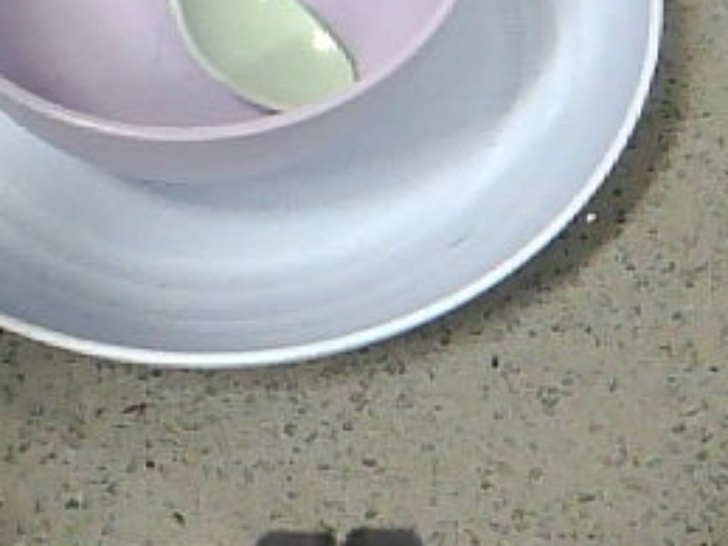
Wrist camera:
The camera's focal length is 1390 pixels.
What's the camera's distance to the point at 515,403?
A: 12 inches
B: 18 inches

A: 12 inches

I'd like the distance from the camera to the point at 504,432.
A: 3 inches
B: 6 inches
C: 12 inches
D: 1 inch

C: 12 inches

What's the 3D distance the point at 324,488 to the point at 515,403?
A: 2 inches
B: 3 inches

A: 2 inches

How far are the point at 189,533 and the point at 504,432 from each other?
A: 11 inches
B: 7 inches
C: 3 inches
D: 4 inches

C: 3 inches

i need the depth for the point at 324,488
A: 12 inches
B: 17 inches

A: 12 inches

Quick one: depth of the point at 158,184?
A: 13 inches
B: 7 inches

A: 13 inches

